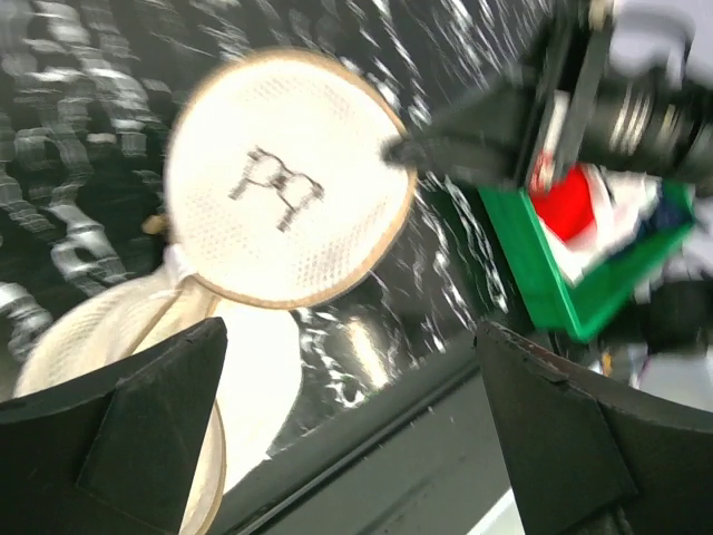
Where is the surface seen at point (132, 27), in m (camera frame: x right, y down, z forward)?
(-0.166, -0.179, 0.314)

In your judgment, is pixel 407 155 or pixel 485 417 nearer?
pixel 407 155

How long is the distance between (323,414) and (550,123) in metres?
0.261

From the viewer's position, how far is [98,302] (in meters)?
0.274

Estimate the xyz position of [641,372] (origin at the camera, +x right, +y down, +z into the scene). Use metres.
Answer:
(0.388, 0.139, 0.589)

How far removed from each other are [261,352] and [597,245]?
0.375m

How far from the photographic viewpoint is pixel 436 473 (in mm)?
391

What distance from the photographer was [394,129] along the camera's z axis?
0.873 ft

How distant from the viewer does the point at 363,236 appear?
26.8 cm

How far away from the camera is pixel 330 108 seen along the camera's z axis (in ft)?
0.883

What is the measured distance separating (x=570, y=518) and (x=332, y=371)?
0.280 metres

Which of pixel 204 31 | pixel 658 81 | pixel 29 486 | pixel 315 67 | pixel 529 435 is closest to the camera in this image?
pixel 29 486

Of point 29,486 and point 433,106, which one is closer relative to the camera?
point 29,486

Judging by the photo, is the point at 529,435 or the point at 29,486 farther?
the point at 529,435

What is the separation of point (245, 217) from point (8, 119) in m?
0.159

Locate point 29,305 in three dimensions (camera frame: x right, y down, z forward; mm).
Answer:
(-198, 21, 259)

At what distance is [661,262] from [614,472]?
0.585 m

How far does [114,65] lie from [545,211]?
41.7cm

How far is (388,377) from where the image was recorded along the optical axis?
0.385 m

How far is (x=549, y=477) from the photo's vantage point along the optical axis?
3.76 inches

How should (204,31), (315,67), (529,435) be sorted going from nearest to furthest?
(529,435) → (315,67) → (204,31)

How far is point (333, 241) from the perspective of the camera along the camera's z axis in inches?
10.65

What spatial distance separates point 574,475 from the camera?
0.085 m
